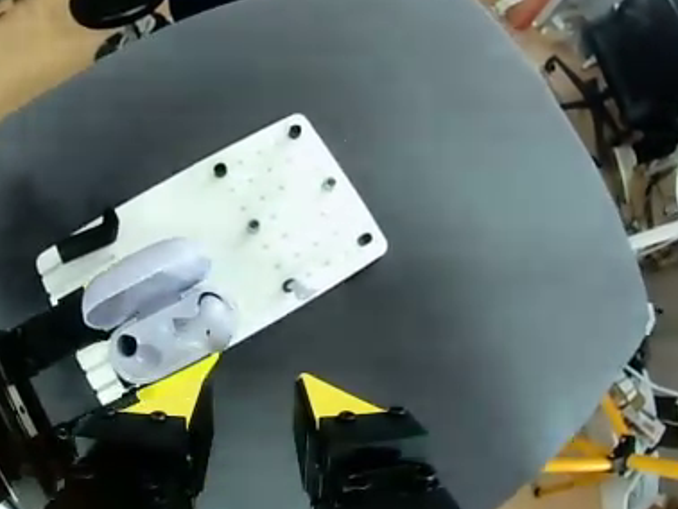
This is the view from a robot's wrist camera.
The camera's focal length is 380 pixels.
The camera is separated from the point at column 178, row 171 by 32.4 centimeters.
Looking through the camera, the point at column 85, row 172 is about 30.2 centimeters away.
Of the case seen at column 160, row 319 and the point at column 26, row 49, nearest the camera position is the case seen at column 160, row 319.
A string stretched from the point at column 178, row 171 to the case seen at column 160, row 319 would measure 24.5 centimeters.
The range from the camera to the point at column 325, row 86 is 37.5 centimeters.
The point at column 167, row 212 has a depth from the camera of 30.9 centimeters.
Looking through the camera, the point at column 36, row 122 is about 29.5 centimeters away.
